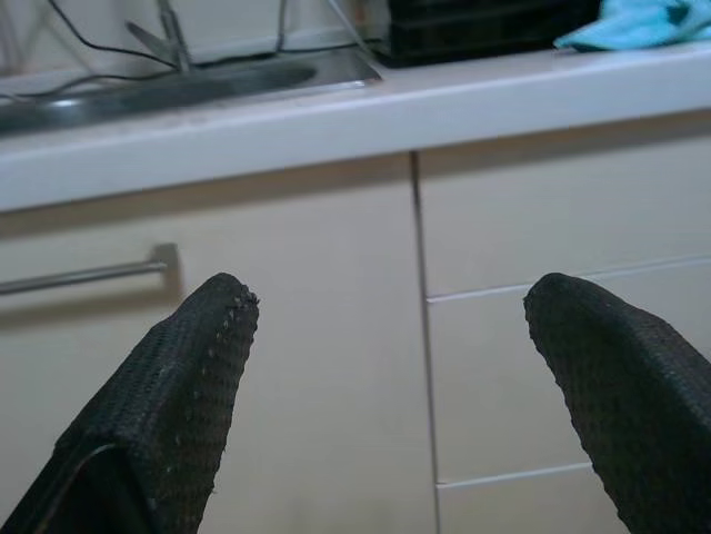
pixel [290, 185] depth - 0.33 m
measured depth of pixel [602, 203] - 0.35 m
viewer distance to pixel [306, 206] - 0.34 m
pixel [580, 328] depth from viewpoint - 0.08 m
